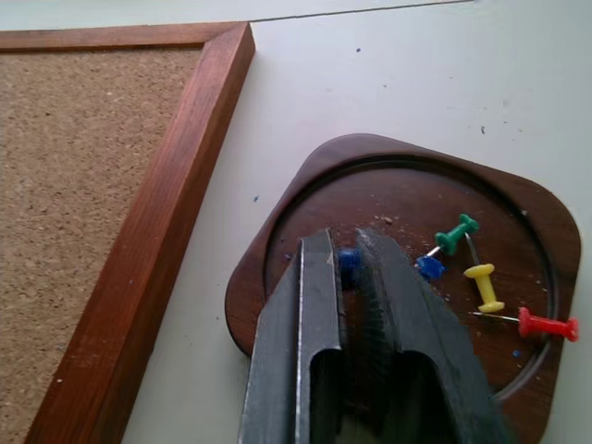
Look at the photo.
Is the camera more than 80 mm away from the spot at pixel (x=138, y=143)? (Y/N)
Y
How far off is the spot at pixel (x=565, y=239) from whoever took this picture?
That's 107 mm.
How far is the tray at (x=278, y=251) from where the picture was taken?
Approximately 116 mm.
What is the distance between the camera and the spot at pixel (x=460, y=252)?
112 mm, roughly.
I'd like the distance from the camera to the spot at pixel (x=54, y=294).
118 mm from the camera.
